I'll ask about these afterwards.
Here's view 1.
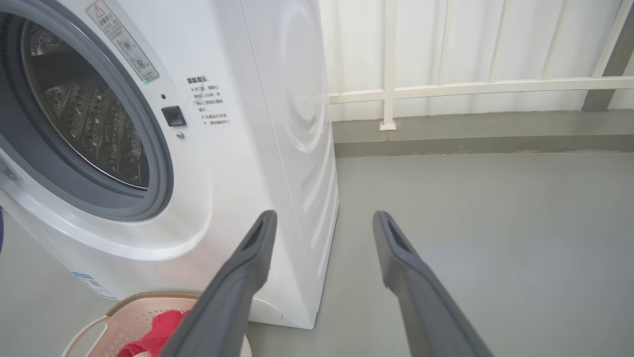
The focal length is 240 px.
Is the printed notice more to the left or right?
left
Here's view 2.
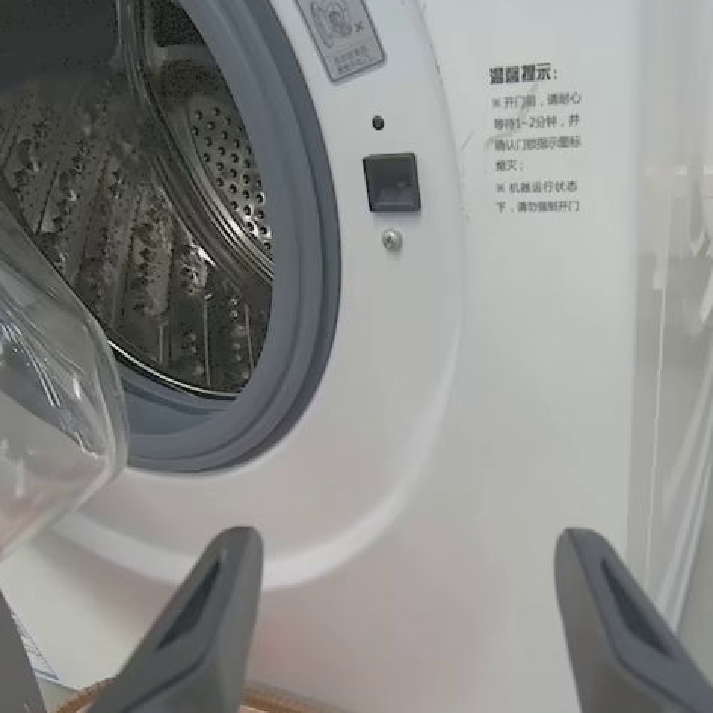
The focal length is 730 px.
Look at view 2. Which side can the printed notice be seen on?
right
